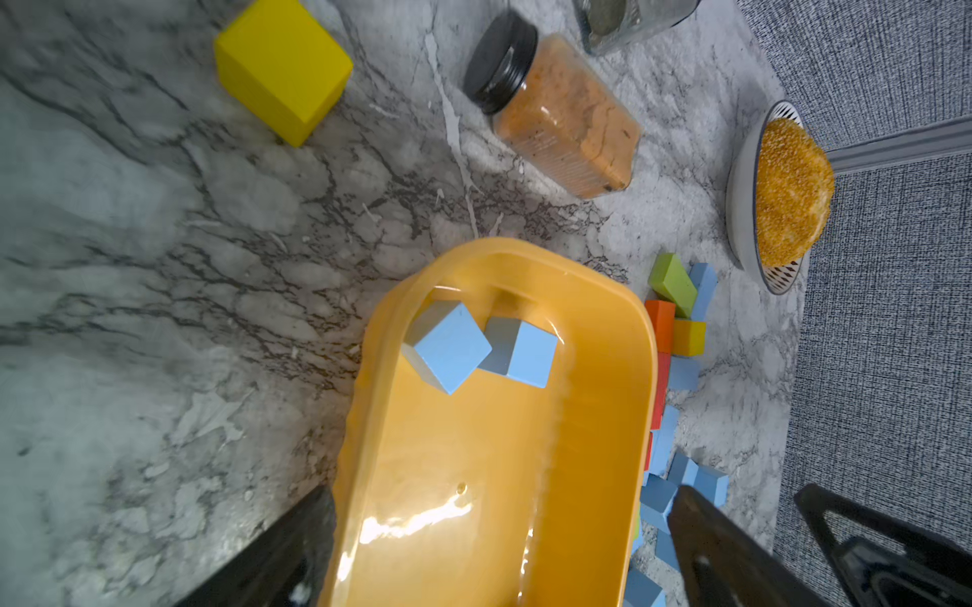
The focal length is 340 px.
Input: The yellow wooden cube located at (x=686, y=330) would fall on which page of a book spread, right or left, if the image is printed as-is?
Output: right
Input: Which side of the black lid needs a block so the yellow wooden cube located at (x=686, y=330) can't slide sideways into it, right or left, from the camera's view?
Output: right
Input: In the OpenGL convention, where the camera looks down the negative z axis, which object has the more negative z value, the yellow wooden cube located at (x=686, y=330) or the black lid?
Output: the yellow wooden cube
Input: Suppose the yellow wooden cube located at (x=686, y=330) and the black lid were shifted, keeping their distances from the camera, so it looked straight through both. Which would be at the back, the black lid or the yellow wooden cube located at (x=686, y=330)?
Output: the yellow wooden cube
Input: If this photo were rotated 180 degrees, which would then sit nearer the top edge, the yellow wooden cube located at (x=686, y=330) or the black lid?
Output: the yellow wooden cube
